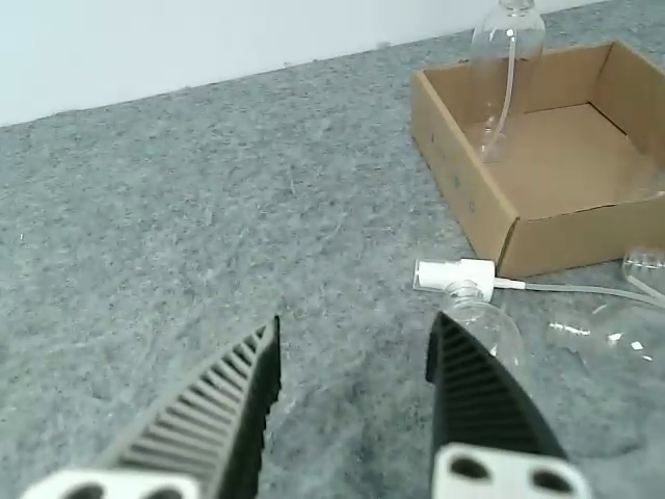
(1) Quick one: depth of the uncapped bottle near (488, 327)?
Solution: 224 millimeters
(2) From the camera's viewpoint, is the spot at pixel (528, 124) closer in than the spot at pixel (635, 268)? Write 1 for yes and 0 for no.
Solution: 0
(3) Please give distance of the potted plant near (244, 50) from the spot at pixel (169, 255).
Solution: potted plant not visible
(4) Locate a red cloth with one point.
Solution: not in this picture
